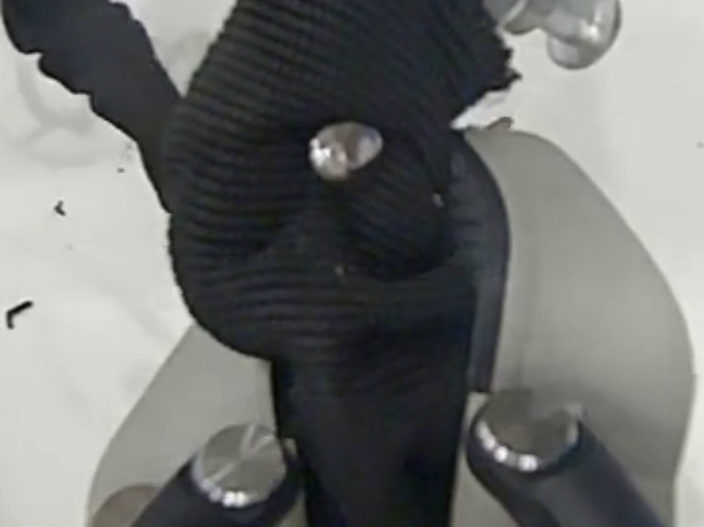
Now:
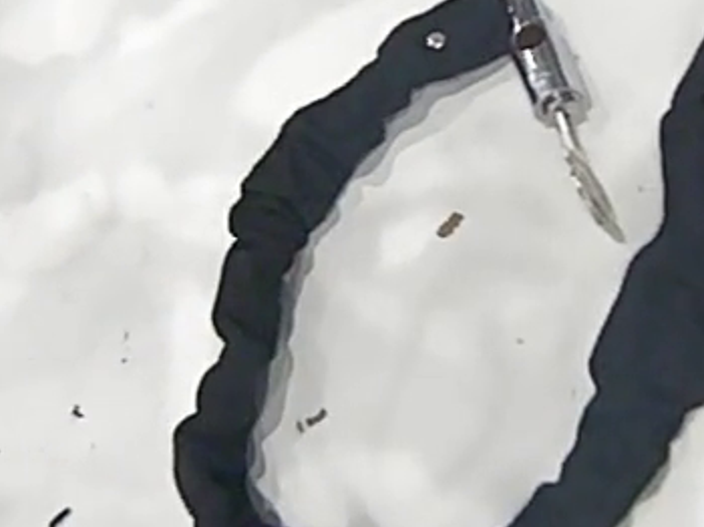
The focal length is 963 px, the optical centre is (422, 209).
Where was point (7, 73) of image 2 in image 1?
out of view
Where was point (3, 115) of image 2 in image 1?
out of view
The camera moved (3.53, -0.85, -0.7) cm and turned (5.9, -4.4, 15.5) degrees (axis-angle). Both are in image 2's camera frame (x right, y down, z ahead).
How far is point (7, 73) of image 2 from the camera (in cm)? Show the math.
Match in image 1: out of view, so can't triangulate
Depth by eye ≈ 50.1 cm
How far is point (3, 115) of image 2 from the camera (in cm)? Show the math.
Match in image 1: out of view, so can't triangulate
Depth by eye ≈ 48.7 cm
